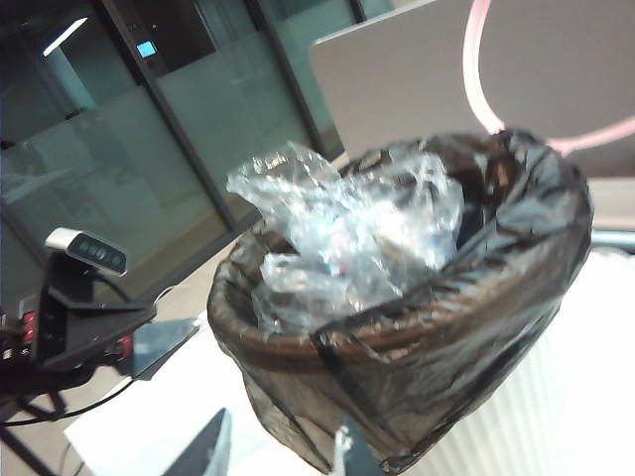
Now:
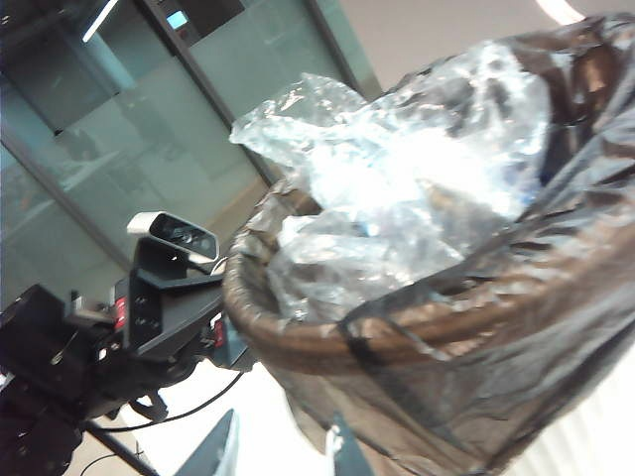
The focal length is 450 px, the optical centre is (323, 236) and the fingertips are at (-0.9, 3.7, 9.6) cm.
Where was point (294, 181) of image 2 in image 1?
[270, 225]
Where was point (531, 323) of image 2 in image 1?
[444, 339]
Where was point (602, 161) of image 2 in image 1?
[496, 237]
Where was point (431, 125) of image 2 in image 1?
[386, 198]
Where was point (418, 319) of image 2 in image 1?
[369, 333]
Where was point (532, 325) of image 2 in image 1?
[445, 340]
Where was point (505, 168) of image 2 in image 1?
[434, 235]
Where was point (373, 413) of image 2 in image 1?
[330, 406]
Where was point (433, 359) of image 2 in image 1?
[378, 362]
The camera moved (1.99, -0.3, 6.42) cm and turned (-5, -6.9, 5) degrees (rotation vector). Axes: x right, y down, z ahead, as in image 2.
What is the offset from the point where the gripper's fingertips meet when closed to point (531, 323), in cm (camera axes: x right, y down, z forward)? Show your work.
In image 1: (444, 339)
Lens distortion: small
Corrected for the turn = (444, 339) rotated by (5, 6.9, -5) degrees = (509, 288)
Disparity in y = 288 − 323 = -35 px
Pixels from centre = 288 − 236 = 52 px
Depth = (focal length × move down − pixels from centre × move ahead) ÷ disparity = (450 × (-0.3) − 52 × 6.42) ÷ (-35) = (-135 − 333.84) ÷ (-35) = -468.84 ÷ (-35) = 13.4 cm
Right of the camera = (x − centre x) × depth ÷ focal length = (531 − 323) × 13.4 ÷ 450 = 6.2 cm
Down from the camera = (y − centre y) × depth ÷ focal length = (323 − 236) × 13.4 ÷ 450 = 2.6 cm
Offset = (right, down, depth) − fingertips = (6.2, 2.6, 13.4) − (-0.9, 3.7, 9.6) = (7.1, -1.1, 3.8) cm
Between the fingers? no
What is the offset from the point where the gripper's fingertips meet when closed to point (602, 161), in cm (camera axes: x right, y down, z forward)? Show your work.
In image 1: (496, 237)
Lens distortion: small
Corrected for the turn = (496, 237) rotated by (5, 6.9, -5) degrees = (560, 178)
Disparity in x = 560 − 602 = -42 px
Pixels from centre = 560 − 323 = 237 px
Depth = (focal length × move right − pixels from centre × move ahead) ÷ disparity = (450 × 1.99 − 237 × 6.42) ÷ (-42) = (895.5 − 1521.54) ÷ (-42) = -626.04 ÷ (-42) = 14.9 cm
Right of the camera = (x − centre x) × depth ÷ focal length = (602 − 323) × 14.9 ÷ 450 = 9.2 cm
Down from the camera = (y − centre y) × depth ÷ focal length = (161 − 236) × 14.9 ÷ 450 = -2.5 cm
Offset = (right, down, depth) − fingertips = (9.2, -2.5, 14.9) − (-0.9, 3.7, 9.6) = (10.1, -6.2, 5.3) cm
Between the fingers? no
